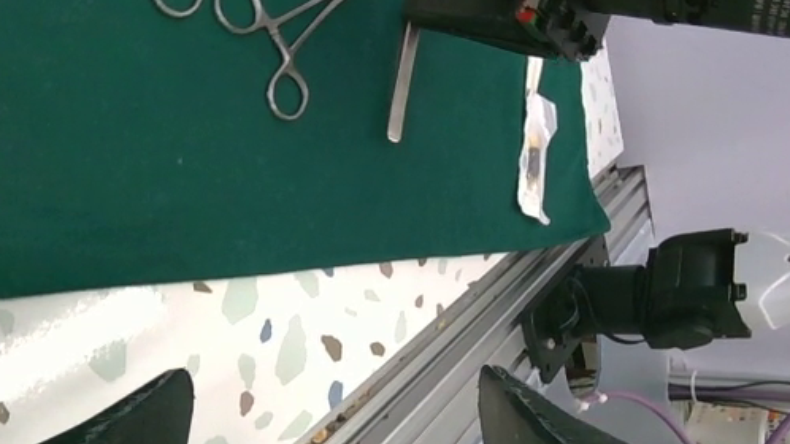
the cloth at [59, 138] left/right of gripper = left
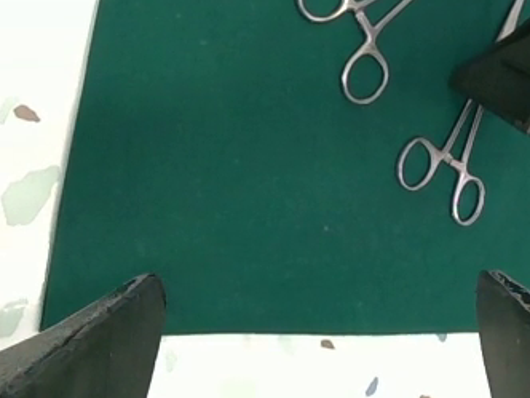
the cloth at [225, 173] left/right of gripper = left
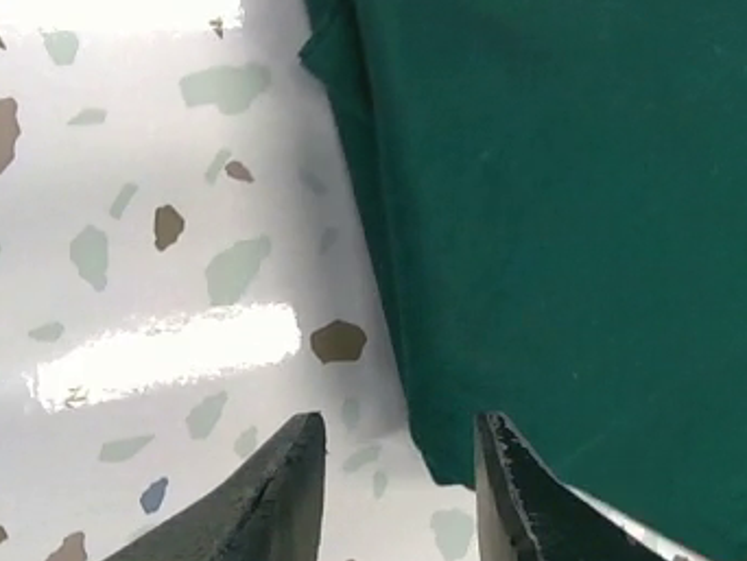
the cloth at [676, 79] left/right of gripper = right
